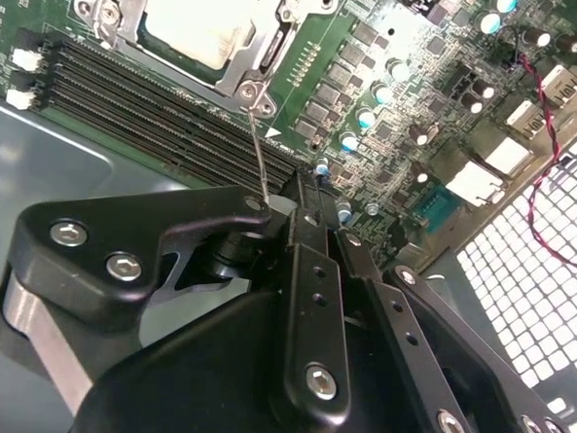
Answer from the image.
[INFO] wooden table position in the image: not in the image
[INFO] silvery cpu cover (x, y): (254, 55)
